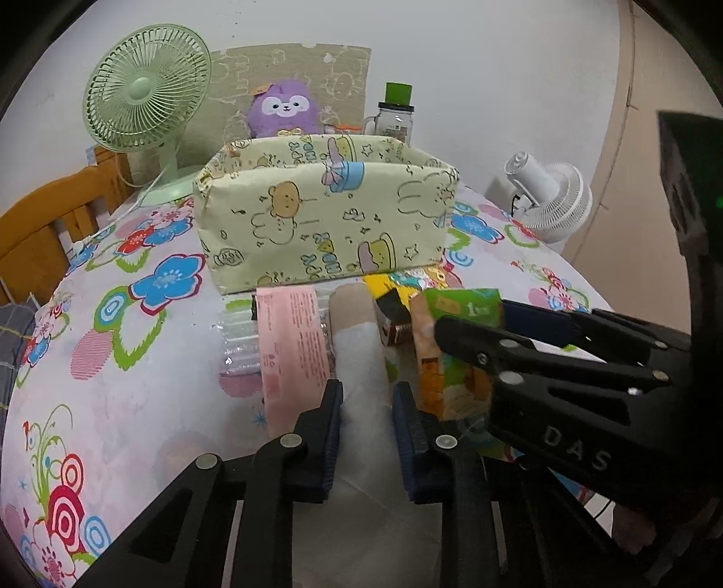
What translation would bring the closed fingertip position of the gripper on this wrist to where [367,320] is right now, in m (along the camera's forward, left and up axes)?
(0.035, -0.002, 0.032)

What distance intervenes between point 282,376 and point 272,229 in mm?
94

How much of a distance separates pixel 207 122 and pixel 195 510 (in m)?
0.653

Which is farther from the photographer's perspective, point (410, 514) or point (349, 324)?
point (349, 324)

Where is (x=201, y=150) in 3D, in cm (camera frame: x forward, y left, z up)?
(44.8, 35.5, 36.1)

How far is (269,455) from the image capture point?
0.069m

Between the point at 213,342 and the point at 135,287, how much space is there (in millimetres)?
129

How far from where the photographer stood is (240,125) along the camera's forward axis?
44.6 cm

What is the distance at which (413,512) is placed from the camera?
10.3 cm

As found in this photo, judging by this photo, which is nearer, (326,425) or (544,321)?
(326,425)

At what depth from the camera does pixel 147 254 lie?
9.46 inches

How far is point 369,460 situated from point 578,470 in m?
0.085

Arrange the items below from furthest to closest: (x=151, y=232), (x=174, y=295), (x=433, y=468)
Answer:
1. (x=151, y=232)
2. (x=174, y=295)
3. (x=433, y=468)

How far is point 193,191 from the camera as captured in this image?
13.8cm

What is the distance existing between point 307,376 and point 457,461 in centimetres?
9.8

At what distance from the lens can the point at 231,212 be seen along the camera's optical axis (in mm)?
150

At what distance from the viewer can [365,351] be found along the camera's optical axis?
0.501 ft

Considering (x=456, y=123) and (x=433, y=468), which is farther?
(x=456, y=123)

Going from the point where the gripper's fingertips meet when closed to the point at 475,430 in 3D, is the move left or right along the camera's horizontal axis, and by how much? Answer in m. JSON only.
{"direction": "right", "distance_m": 0.063}

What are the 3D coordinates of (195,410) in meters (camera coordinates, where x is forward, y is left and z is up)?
(0.135, 0.100, -0.056)

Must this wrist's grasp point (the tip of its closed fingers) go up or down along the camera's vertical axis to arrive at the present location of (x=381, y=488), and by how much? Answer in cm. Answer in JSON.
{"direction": "down", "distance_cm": 4.1}

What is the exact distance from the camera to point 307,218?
0.569ft

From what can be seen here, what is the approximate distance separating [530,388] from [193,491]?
93mm

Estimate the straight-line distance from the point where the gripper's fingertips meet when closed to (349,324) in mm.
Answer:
45

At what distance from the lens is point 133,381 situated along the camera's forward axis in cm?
13.8

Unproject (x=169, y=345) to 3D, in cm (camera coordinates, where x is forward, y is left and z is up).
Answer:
(16.4, 14.1, -2.1)

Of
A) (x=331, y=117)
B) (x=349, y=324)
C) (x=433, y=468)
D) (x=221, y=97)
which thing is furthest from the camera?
(x=331, y=117)
